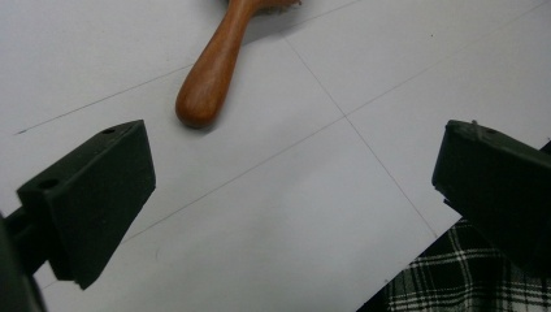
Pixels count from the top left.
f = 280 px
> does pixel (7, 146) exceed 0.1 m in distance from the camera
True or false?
True.
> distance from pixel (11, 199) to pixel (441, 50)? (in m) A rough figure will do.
The distance is about 0.34 m.
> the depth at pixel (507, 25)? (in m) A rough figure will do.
It's roughly 0.29 m from the lens.
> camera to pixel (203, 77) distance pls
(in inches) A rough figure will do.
It's about 7 in away.
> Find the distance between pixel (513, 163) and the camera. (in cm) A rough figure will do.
Approximately 7 cm.
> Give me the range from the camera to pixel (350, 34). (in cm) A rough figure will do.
About 25 cm from the camera.
